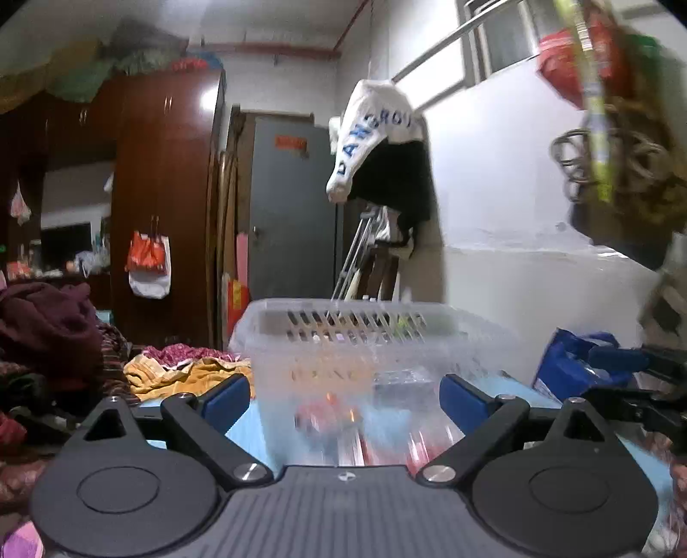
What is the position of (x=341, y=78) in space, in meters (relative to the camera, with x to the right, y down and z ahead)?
(-0.026, -2.168, 2.515)

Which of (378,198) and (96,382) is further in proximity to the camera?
(378,198)

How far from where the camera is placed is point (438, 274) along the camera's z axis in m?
1.379

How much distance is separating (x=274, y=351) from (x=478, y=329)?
0.254 m

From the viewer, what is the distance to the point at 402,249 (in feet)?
4.981

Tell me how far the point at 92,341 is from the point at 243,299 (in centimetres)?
187.8

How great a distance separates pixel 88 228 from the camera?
2.048 meters

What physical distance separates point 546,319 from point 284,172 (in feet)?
7.769

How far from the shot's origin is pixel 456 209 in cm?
123.0

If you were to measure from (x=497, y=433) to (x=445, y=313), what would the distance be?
372mm

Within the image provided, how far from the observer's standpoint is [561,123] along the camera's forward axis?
67.0 centimetres

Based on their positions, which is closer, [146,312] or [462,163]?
[462,163]

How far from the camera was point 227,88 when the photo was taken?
2.404 m

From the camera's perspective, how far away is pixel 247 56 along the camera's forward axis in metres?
2.370

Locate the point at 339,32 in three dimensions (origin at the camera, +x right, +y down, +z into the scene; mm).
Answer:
(-43, -2637, 2265)

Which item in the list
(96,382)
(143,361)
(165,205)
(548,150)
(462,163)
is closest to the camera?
(96,382)

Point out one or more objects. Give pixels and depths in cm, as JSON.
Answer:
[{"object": "brown wardrobe", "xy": [168, 193], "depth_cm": 199.8}]

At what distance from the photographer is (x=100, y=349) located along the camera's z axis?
0.713 metres
